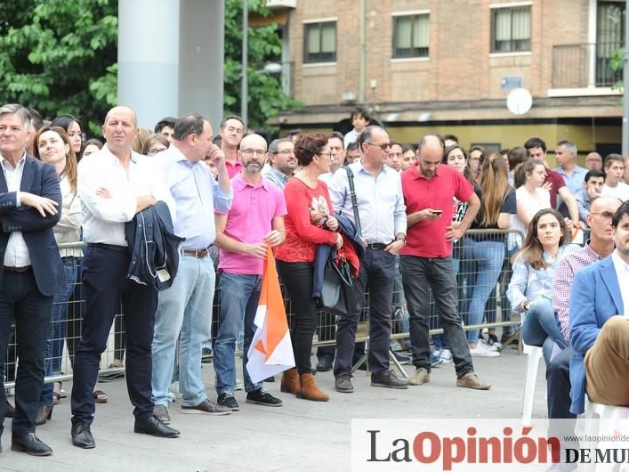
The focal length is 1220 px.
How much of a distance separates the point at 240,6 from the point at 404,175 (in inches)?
962

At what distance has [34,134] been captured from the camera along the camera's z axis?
9547mm

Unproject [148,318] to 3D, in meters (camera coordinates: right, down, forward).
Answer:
(-1.13, 0.56, 8.29)

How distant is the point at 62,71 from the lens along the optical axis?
107 feet

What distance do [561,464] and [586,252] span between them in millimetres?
1347

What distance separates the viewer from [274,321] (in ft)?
31.7

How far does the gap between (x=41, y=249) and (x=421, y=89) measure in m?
31.2

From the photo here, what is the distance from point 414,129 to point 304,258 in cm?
2856

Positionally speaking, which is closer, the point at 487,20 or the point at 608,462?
the point at 608,462

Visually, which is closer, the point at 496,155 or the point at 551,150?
the point at 496,155

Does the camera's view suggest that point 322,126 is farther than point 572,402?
Yes

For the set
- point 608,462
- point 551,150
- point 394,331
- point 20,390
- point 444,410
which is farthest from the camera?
point 551,150

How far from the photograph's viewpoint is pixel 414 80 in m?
38.2

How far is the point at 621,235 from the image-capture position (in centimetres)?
682

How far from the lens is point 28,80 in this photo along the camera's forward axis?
31990 mm

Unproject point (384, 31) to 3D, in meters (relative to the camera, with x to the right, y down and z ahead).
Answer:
(2.23, -6.47, 38.64)

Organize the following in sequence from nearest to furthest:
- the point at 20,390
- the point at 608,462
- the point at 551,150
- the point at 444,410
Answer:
the point at 608,462 < the point at 20,390 < the point at 444,410 < the point at 551,150

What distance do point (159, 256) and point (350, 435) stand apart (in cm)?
190

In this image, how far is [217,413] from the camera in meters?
9.31

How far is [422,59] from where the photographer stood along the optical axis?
37.9m

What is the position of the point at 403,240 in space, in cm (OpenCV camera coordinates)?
(78, 4, 1067)

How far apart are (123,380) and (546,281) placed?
381cm

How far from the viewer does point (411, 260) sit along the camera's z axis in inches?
432
